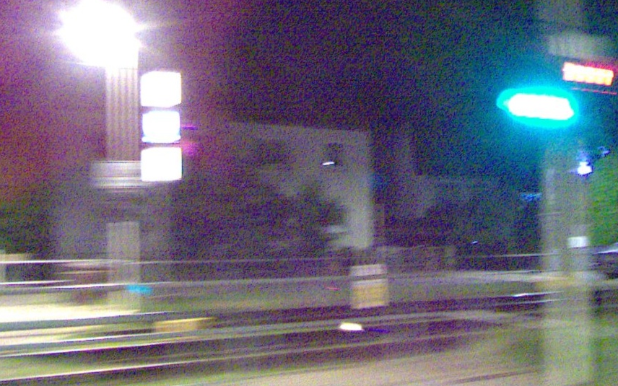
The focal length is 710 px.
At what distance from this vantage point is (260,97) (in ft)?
111

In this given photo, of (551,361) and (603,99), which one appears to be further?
(551,361)

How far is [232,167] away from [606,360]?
1986 cm

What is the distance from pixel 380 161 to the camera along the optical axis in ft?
147

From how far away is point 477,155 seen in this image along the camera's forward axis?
45126mm

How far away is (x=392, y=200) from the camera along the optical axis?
4378cm

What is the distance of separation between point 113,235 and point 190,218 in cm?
540

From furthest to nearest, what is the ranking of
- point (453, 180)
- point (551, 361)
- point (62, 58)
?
point (453, 180)
point (62, 58)
point (551, 361)

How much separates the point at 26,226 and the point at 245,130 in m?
12.9

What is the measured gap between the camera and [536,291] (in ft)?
59.4

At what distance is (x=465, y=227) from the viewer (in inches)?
1553

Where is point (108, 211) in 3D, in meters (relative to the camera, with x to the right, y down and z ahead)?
(-8.15, 0.74, 28.56)

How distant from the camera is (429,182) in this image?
42.8 m

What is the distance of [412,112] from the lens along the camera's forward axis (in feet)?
142

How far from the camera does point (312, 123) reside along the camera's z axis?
34098mm

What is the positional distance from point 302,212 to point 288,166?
9.83m

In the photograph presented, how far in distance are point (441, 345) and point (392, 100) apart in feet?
192

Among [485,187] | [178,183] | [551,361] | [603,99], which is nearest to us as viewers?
[603,99]

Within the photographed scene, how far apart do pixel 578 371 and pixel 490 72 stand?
17746 millimetres

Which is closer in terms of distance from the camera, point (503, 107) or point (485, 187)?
point (503, 107)

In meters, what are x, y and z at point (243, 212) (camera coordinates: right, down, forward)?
(-2.17, 0.64, 23.46)

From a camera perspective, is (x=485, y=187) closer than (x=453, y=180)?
Yes

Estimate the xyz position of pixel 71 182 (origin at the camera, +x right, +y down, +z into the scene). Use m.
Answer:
(-9.37, -0.41, 27.64)
